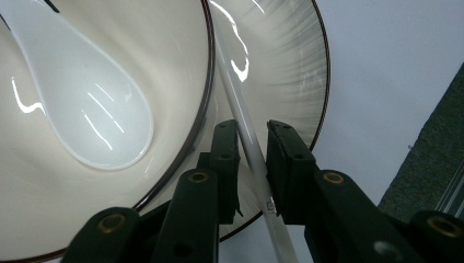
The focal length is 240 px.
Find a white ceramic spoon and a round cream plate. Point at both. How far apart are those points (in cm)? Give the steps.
White ceramic spoon: pixel (87, 110), depth ≈ 10.8 cm
Round cream plate: pixel (285, 60), depth ≈ 13.4 cm
Difference across the image ≈ 10.0 cm
Depth difference = 13.4 - 10.8 = 2.6 cm
Total distance = √(difference across the image² + depth difference²) = √(10.0² + 2.6²) = 10.3 cm
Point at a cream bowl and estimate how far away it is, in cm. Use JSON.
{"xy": [163, 65], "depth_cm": 12.2}
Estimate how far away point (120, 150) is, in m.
0.112
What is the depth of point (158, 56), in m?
0.122
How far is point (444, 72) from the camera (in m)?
0.153
